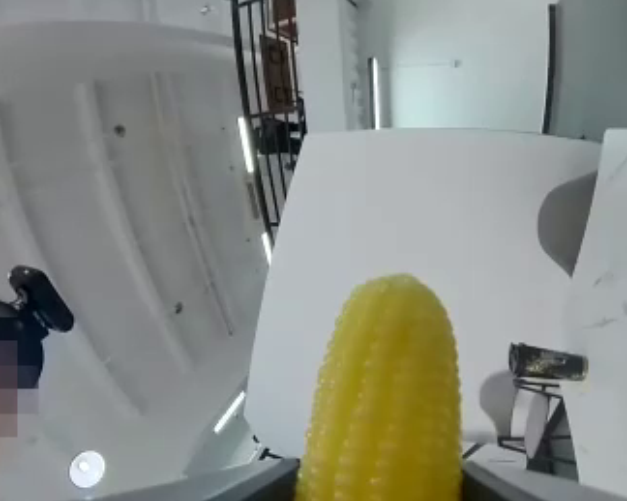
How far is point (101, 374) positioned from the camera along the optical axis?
416.6 cm

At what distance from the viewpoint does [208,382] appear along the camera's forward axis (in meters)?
5.596

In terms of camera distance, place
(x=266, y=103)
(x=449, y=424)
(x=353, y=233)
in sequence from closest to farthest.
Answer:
(x=449, y=424)
(x=353, y=233)
(x=266, y=103)

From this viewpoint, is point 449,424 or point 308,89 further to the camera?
point 308,89

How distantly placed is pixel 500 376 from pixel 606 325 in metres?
1.653

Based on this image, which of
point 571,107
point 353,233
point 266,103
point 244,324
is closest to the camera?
point 353,233

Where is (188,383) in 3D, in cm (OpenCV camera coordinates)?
(-267.2, 259.9, 552.6)

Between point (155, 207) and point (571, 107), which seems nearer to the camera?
point (571, 107)

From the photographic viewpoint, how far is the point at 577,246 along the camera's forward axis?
0.779 m

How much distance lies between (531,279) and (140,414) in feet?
20.798

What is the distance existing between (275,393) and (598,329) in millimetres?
3112

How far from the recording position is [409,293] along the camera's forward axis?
10.3cm

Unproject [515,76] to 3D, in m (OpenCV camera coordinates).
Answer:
(2.340, -2.334, 3.009)

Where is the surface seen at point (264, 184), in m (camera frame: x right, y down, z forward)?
(-0.716, -0.955, 4.389)

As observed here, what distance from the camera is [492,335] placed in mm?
1661

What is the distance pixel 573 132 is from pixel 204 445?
711.7 cm

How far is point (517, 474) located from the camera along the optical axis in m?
0.060

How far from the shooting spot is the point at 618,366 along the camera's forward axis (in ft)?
1.111

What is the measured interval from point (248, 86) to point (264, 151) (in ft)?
2.915

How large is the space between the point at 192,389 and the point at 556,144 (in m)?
6.514

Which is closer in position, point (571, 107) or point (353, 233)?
point (353, 233)

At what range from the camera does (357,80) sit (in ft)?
12.504

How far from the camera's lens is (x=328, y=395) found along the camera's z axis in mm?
92
